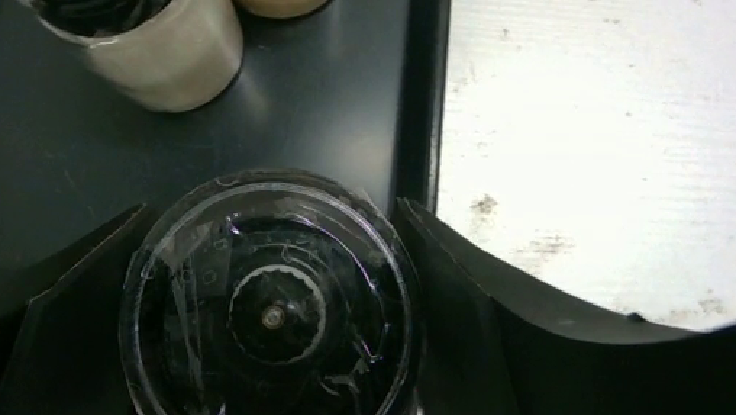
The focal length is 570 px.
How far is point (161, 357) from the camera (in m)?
0.108
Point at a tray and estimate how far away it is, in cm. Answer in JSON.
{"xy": [9, 151], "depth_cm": 26.7}
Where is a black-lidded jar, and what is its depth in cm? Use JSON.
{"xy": [273, 338], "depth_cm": 10.7}
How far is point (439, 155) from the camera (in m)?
0.230
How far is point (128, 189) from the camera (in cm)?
25.9
